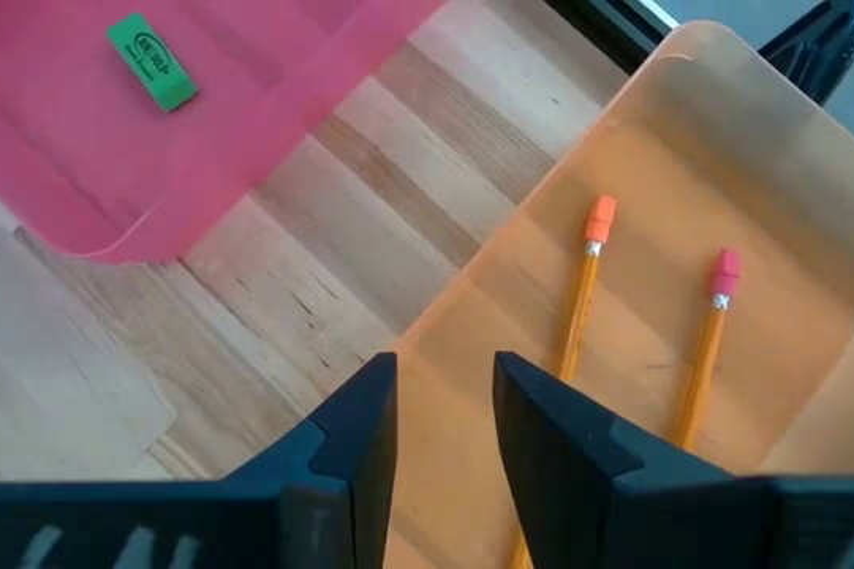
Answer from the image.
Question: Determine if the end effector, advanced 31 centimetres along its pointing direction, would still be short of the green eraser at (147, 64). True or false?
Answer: false

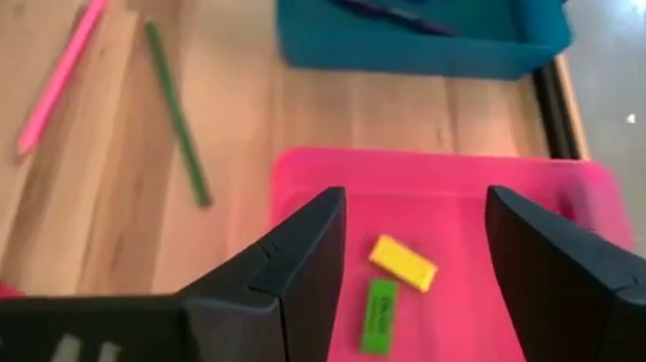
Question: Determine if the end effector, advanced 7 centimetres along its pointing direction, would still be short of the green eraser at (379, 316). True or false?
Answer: true

